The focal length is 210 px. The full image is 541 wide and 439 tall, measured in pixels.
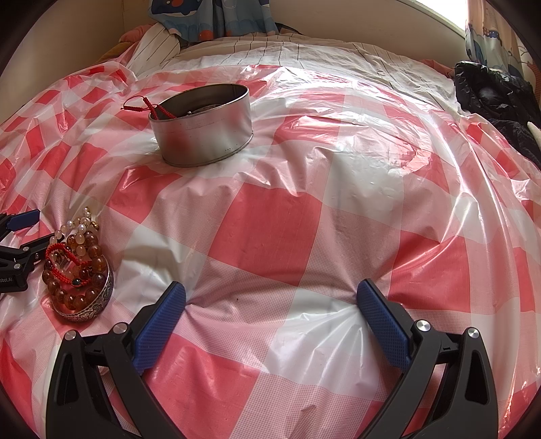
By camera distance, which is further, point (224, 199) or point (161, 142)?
point (161, 142)

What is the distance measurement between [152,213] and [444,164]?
0.267 metres

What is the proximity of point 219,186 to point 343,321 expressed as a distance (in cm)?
11.3

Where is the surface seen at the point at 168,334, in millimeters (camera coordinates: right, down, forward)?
(-50, 52, 83)

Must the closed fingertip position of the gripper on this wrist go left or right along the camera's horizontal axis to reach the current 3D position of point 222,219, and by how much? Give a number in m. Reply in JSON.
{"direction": "left", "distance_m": 0.030}

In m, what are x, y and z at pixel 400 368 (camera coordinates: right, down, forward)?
(0.051, 0.057, 0.056)

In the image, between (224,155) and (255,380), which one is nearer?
(255,380)

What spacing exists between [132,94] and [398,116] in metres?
0.479

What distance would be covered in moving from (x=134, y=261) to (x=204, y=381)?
0.083 meters

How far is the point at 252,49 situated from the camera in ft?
1.654

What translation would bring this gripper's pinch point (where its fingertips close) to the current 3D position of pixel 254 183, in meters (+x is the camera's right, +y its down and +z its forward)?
(-0.013, -0.065, 0.008)

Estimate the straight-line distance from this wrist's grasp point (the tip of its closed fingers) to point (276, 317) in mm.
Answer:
32

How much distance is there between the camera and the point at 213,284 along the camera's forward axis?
0.351 feet

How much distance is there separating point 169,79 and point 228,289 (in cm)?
41.0

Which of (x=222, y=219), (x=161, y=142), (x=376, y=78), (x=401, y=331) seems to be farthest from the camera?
(x=376, y=78)

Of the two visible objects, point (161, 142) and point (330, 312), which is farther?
point (161, 142)

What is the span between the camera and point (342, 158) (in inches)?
5.63

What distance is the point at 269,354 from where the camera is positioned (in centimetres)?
8.6

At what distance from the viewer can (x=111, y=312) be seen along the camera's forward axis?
91 millimetres

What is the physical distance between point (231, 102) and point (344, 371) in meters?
0.191

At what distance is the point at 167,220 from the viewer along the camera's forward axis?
4.83 inches

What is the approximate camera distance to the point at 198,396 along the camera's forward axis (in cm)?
6.9

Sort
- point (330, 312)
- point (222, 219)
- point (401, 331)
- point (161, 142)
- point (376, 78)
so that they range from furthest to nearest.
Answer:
point (376, 78) > point (161, 142) > point (222, 219) > point (330, 312) > point (401, 331)

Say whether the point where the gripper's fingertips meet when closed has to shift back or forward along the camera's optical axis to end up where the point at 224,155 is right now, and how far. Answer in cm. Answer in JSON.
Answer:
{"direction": "forward", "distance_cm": 4.1}

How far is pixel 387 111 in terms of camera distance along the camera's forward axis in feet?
0.699

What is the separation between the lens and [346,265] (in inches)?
4.38

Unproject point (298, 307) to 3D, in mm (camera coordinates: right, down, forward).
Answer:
(14, 42, 101)
